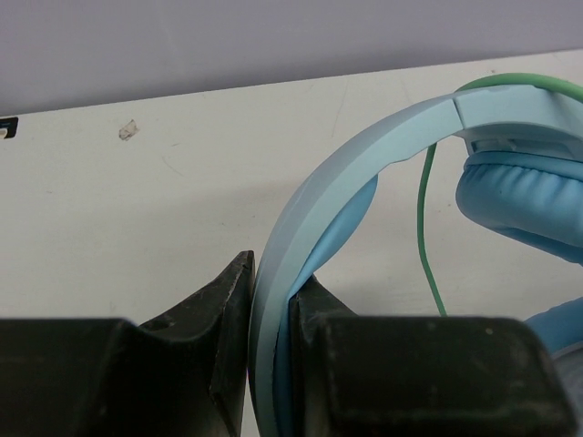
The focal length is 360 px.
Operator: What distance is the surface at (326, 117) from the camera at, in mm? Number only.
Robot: 469
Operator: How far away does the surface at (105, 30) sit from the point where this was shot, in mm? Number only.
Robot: 404
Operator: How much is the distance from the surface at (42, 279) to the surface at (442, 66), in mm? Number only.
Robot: 577
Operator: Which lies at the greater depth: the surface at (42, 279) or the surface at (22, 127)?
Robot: surface at (22, 127)
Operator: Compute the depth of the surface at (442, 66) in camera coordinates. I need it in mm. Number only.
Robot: 497
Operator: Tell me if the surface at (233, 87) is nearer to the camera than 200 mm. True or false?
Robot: false
